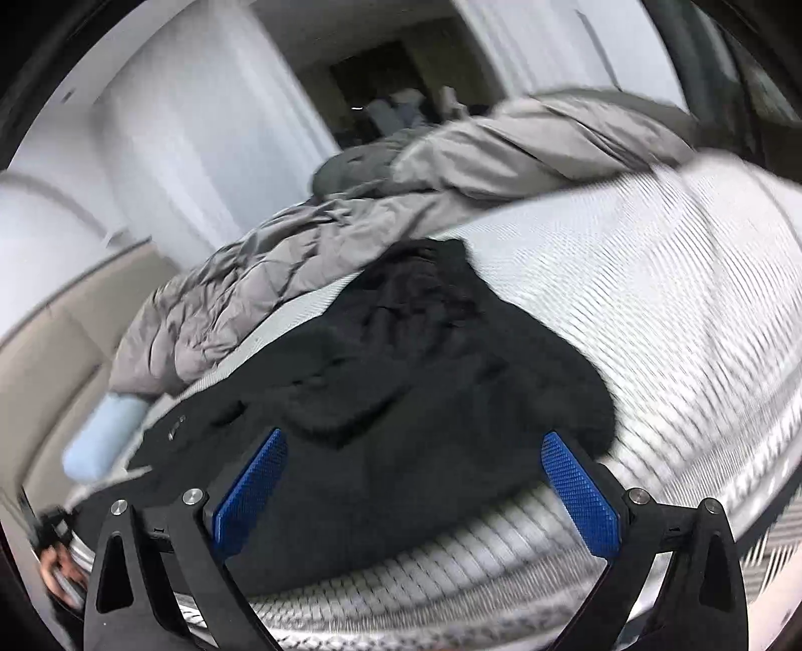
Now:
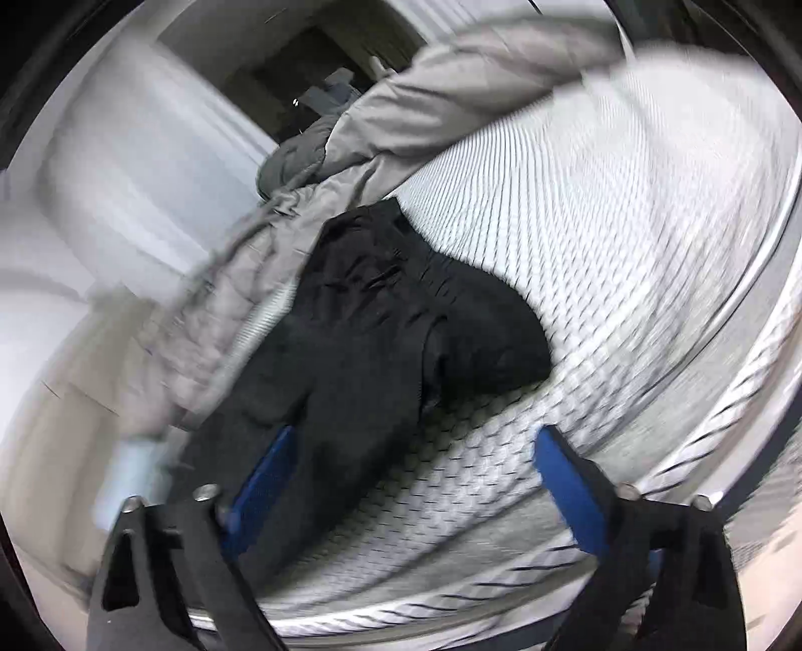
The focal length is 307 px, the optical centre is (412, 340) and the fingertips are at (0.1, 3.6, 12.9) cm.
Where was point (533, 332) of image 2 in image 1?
[602, 407]
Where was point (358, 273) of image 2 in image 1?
[423, 305]
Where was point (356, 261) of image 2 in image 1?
[423, 293]
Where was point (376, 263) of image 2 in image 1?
[445, 301]
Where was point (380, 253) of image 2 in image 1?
[451, 291]
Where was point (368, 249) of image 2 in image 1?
[438, 285]
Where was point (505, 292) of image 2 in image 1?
[577, 361]
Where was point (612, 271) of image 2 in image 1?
[668, 370]
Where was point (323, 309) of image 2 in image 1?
[377, 330]
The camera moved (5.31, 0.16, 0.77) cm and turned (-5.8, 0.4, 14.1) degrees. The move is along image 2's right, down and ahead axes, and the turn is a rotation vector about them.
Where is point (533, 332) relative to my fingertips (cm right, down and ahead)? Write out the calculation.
Match in image 1: (602, 407)
Lens distortion: too large to triangulate
Depth ≈ 13.5 cm
Right of the camera ≈ 5.6 cm
Down from the camera ≈ -0.4 cm
Offset = (right, down, depth) − fingertips = (5.6, -0.4, 13.5) − (0.1, 3.6, 12.9) = (5.5, -4.0, 0.6) cm
Between the fingers? no
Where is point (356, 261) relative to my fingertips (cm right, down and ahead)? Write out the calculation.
Match in image 1: (423, 293)
Lens distortion: small
Corrected for the turn = (423, 293) rotated by (5.8, -0.4, -14.1) degrees = (405, 260)
Shift in x = 405 − 356 = 49 px
Pixels from centre = 405 − 412 = -7 px
Depth = (focal length × move right − pixels from centre × move ahead) ÷ shift = (307 × 5.31 − (-7) × 0.77) ÷ 49 = (1630.17 − (-5.39)) ÷ 49 = 1635.56 ÷ 49 = 33.4 cm
Right of the camera ≈ -6.4 cm
Down from the camera ≈ -9.0 cm
Offset = (right, down, depth) − fingertips = (-6.4, -9.0, 33.4) − (0.1, 3.6, 12.9) = (-6.5, -12.6, 20.5) cm
Between the fingers? no
